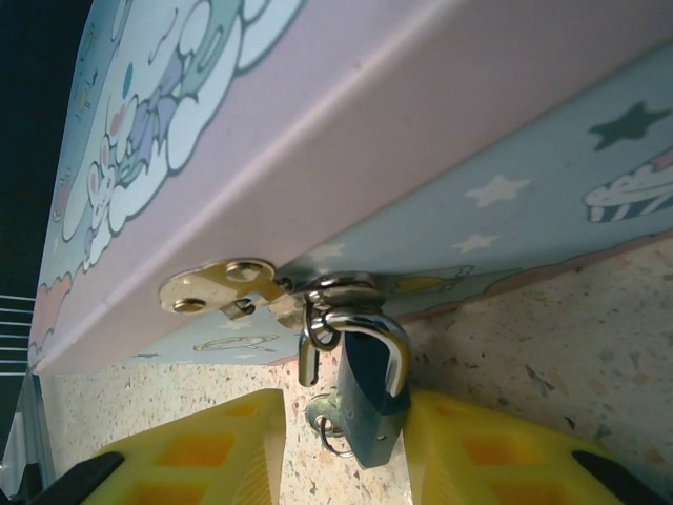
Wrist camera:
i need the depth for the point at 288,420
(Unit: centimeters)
Looks like 14cm.

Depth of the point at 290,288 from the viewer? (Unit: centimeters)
Around 6cm.

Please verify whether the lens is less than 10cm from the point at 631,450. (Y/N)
Y.

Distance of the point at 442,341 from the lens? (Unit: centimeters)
Close to 10cm.

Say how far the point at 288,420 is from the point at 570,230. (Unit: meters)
It comes to 0.11m.

